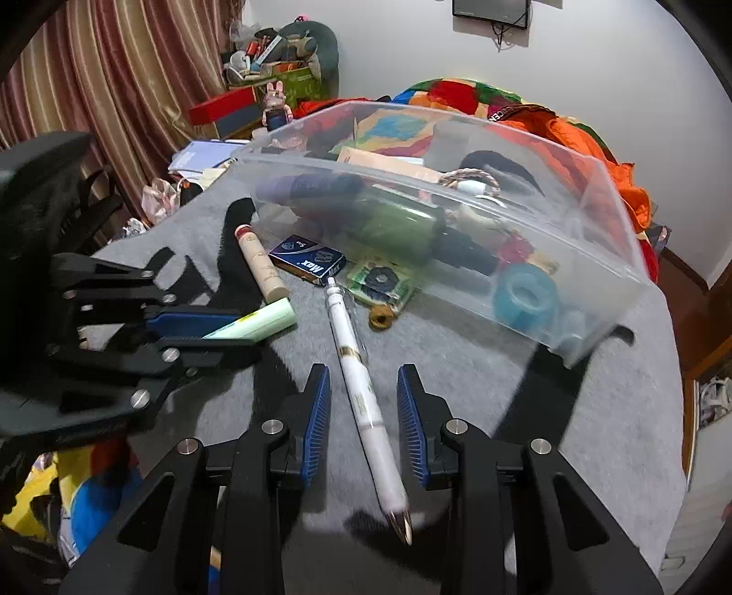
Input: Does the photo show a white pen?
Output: Yep.
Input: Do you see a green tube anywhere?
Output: Yep.
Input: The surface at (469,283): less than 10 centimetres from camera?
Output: Nope.
